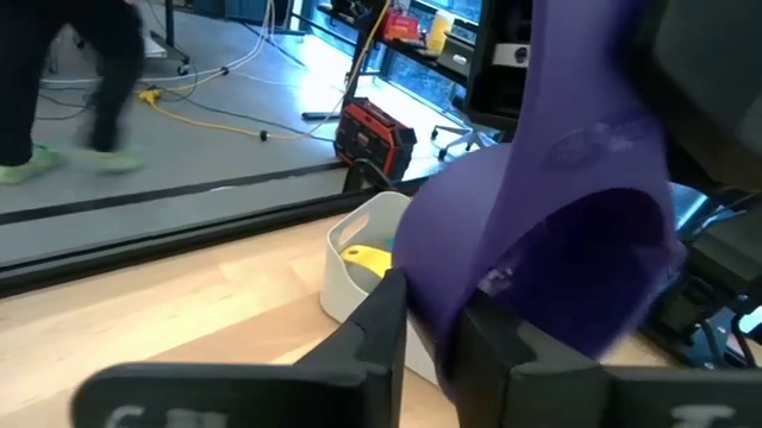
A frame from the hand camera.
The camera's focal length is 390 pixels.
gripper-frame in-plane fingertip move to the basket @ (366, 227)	left: 1.2 inches, down: 3.8 inches
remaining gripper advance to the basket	11.7 inches
